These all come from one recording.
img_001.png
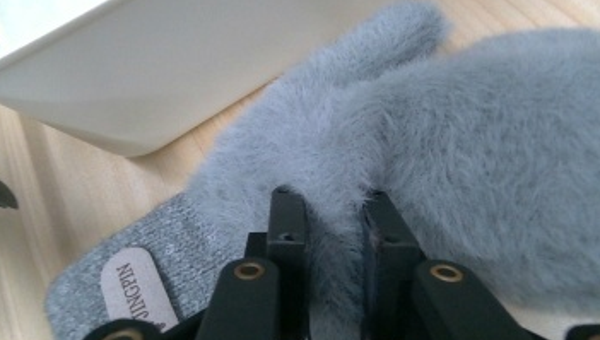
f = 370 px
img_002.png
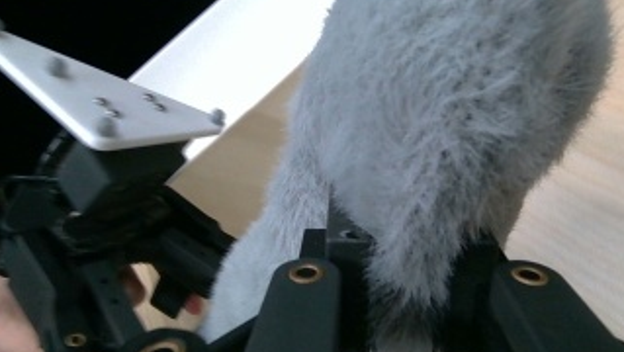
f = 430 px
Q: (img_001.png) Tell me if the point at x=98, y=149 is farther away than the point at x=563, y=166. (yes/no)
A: Yes.
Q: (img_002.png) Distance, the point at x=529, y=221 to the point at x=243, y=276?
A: 16.5cm.
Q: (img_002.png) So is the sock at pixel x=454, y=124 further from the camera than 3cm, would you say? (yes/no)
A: Yes.
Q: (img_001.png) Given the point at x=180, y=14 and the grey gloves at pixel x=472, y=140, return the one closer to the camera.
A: The grey gloves at pixel x=472, y=140.
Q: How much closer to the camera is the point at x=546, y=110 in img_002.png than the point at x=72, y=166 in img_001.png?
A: 14.3cm.
